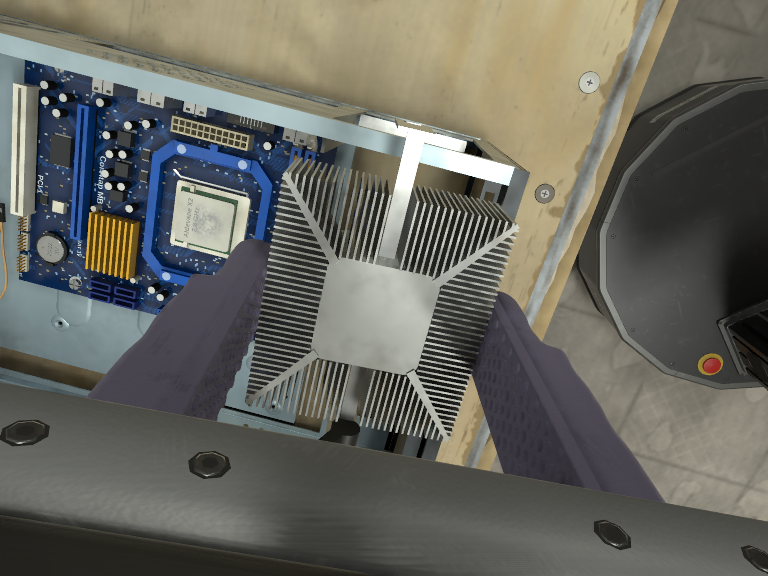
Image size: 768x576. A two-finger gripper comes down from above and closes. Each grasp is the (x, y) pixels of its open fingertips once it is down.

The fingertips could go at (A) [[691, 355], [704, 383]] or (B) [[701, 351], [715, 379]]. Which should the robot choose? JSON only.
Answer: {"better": "B", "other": "slips"}

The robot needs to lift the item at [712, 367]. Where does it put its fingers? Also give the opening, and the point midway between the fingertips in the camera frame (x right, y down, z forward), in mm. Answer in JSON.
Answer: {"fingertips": [[701, 353], [719, 375]], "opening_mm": 63, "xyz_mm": [642, 150, 1104]}

